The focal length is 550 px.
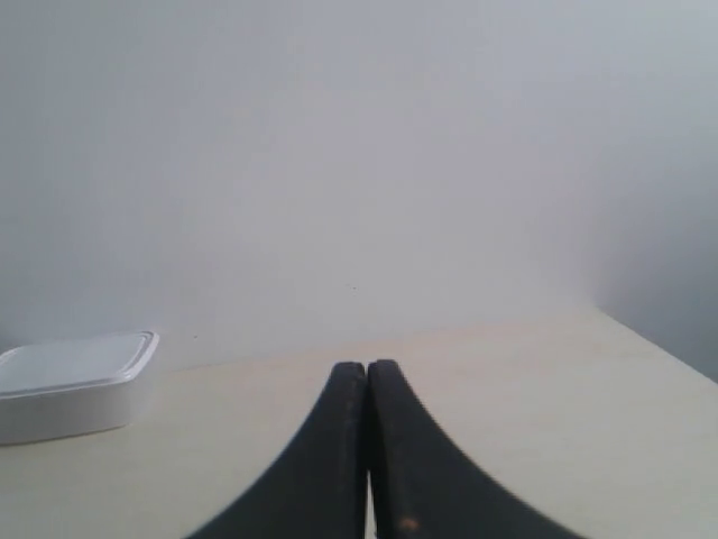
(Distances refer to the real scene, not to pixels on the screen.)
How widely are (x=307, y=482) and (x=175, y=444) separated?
549 millimetres

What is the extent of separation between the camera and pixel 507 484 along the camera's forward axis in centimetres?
45.4

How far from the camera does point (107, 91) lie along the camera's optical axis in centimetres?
62.2

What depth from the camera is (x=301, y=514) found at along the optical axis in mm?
65

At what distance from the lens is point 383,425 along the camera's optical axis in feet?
0.294

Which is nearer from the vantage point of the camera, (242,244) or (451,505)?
(451,505)

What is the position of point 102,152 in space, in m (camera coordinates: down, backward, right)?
(-0.109, -0.641, -0.293)

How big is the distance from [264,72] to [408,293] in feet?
1.088

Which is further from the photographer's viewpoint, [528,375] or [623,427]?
[528,375]

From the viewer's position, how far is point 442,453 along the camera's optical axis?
0.080 m

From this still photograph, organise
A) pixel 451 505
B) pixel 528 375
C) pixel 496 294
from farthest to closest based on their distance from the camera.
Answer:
pixel 496 294
pixel 528 375
pixel 451 505

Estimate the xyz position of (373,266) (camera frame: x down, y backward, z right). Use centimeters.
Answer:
(2.6, -72.0, 2.0)

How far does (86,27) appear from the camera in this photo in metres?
0.601

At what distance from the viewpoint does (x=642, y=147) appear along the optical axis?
0.715 meters

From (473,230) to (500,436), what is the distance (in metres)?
0.284

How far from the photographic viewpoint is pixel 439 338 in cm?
73.9

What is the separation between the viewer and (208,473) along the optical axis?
51.1 cm

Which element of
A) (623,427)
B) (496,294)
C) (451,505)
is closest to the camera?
(451,505)

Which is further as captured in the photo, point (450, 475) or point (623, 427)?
point (623, 427)

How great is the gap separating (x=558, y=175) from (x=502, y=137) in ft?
0.305

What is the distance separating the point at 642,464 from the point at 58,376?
58.2cm

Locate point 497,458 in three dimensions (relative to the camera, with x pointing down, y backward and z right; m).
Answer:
(0.185, -0.487, 0.123)

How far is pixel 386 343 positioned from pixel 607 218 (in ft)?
1.108
